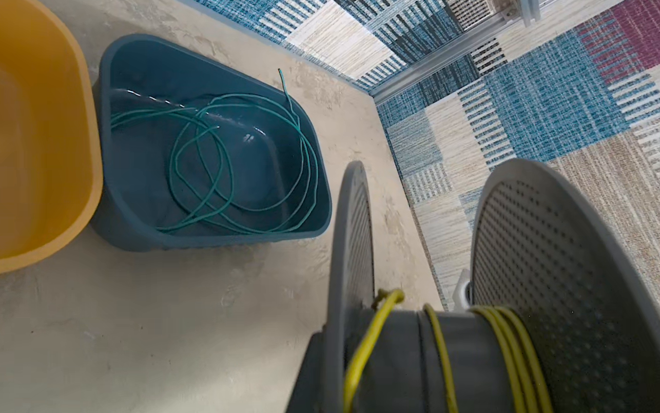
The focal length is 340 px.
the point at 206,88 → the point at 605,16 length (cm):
75.0
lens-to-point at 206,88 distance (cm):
34.5
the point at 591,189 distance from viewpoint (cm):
64.5
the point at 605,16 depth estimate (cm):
61.1
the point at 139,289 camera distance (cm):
28.3
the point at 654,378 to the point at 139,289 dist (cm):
30.1
